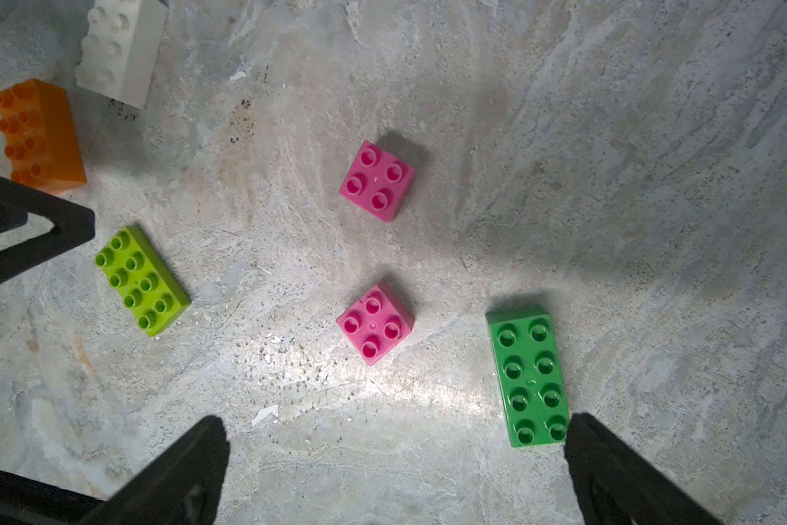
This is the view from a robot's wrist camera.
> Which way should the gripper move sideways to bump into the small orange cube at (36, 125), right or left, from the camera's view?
Left
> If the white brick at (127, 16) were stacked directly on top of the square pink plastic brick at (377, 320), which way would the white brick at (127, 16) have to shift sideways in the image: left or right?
Right
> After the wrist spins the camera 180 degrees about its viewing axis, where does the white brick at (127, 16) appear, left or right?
Right
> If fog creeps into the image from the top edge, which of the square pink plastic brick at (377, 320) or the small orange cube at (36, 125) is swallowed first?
The small orange cube
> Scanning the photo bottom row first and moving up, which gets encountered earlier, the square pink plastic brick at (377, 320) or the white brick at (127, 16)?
The square pink plastic brick
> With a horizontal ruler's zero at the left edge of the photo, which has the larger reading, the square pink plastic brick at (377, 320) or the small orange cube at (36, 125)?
The square pink plastic brick
